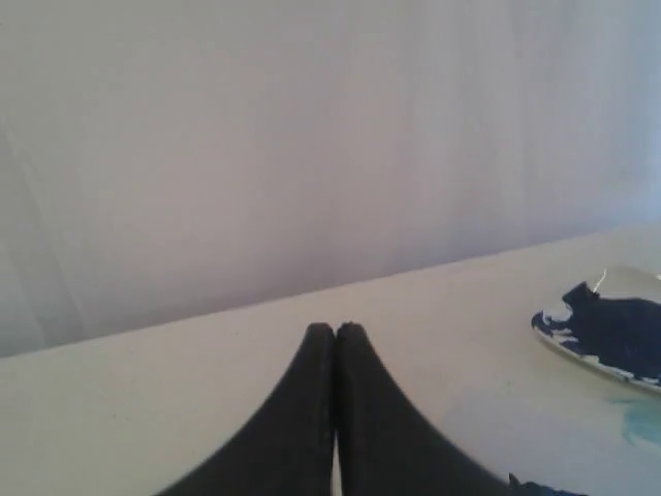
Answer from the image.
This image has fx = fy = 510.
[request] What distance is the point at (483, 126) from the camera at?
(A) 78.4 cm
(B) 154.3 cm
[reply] (A)
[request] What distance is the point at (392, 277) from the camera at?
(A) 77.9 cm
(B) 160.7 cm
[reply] (A)
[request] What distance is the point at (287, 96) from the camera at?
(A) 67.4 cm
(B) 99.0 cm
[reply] (A)
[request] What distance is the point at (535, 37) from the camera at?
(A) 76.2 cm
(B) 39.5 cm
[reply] (A)
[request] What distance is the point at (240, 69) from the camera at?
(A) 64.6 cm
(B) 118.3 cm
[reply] (A)
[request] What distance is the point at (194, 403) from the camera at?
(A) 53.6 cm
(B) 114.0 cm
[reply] (A)
